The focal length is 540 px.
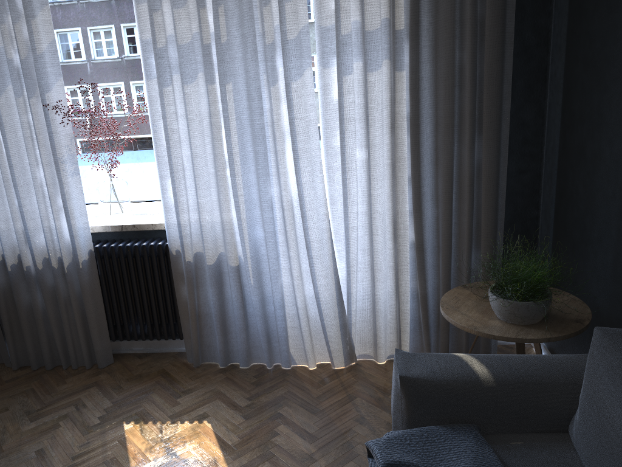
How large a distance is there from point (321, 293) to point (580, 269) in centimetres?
128

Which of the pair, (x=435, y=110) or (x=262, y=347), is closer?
(x=435, y=110)

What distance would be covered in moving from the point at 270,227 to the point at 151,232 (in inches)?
31.0

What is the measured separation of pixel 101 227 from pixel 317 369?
58.5 inches

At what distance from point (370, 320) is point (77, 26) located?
2.35 m

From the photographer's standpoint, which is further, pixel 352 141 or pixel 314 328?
pixel 314 328

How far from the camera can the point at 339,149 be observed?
9.08 feet

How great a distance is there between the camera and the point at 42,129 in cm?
281

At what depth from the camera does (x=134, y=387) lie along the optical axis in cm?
299

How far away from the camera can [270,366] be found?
3087 millimetres

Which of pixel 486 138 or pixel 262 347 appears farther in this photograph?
pixel 262 347

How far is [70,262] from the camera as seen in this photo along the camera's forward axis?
3031mm

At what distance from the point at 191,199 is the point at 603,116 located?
78.4 inches

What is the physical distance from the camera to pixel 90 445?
252cm

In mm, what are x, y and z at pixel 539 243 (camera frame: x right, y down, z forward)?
(1278, 8, 3010)

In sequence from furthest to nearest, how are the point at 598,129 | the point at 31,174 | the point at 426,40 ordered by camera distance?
the point at 31,174
the point at 426,40
the point at 598,129

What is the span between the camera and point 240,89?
2.72 meters

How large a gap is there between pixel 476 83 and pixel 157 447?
2.28m

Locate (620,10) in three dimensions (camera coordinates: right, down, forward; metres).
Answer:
(1.16, -0.87, 2.02)

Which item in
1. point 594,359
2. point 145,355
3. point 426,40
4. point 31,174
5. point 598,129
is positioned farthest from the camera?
point 145,355

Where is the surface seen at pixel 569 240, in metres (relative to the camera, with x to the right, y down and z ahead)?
(1.24, -0.01, 2.59)

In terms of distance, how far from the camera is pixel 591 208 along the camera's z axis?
2.33 metres

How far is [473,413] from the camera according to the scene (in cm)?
180
